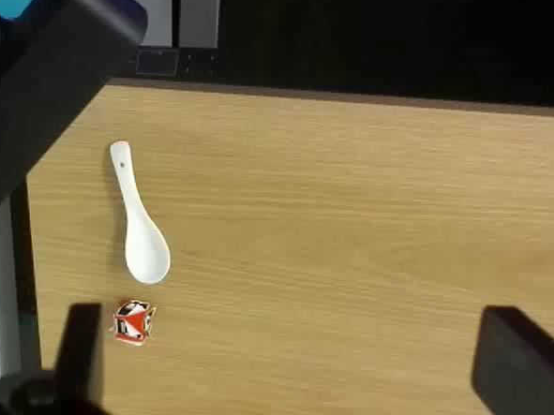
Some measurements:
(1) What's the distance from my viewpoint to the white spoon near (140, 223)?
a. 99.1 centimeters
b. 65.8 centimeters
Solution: b.
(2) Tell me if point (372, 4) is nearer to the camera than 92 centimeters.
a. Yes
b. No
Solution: b.
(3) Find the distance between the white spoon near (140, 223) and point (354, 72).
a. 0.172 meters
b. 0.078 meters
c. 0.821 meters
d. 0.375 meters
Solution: c.
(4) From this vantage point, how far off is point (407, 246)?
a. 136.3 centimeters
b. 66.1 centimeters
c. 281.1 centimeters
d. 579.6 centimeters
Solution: b.
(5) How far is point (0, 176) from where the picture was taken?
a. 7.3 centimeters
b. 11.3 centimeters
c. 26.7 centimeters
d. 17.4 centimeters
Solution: c.
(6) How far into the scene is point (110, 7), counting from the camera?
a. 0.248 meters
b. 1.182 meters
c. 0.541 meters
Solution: a.
